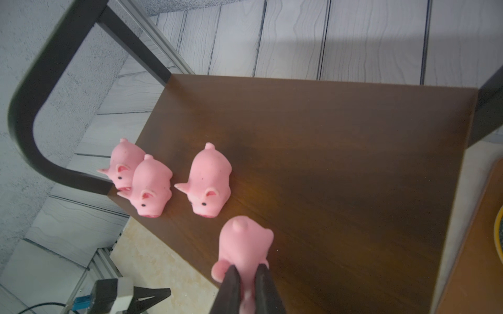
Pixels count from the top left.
### How far does the pink pig near <149, 195> sit to either side of the jaws?
8.7 cm to the left

### What's the gripper-frame vertical offset between the gripper's line and the pink pig near <149, 195>?
0.2 cm up

